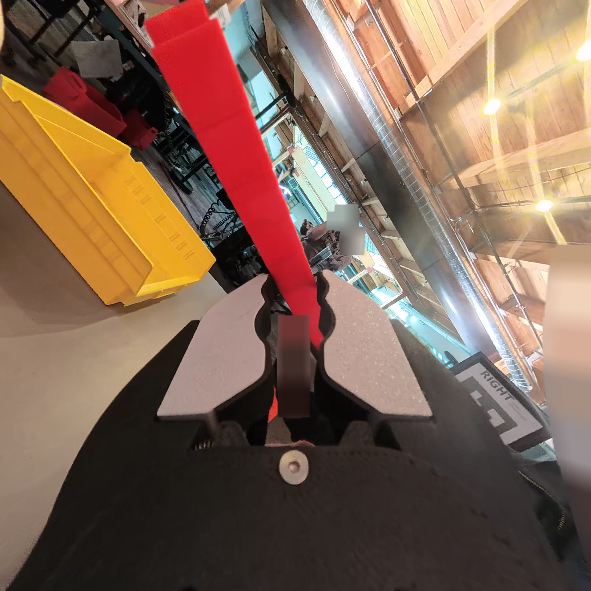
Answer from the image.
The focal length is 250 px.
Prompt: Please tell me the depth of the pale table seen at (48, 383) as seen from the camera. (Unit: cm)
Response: 24.0

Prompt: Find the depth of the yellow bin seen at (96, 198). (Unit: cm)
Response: 31.0

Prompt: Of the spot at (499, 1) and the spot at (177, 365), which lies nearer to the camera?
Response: spot at (177, 365)

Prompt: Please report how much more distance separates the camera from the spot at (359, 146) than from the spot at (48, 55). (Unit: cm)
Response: 154.6

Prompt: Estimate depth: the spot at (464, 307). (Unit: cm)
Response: 462.6

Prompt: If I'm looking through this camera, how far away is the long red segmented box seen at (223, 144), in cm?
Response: 8.7

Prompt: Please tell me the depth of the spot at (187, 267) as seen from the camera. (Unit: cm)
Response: 52.7

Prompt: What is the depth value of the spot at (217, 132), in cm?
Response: 8.5

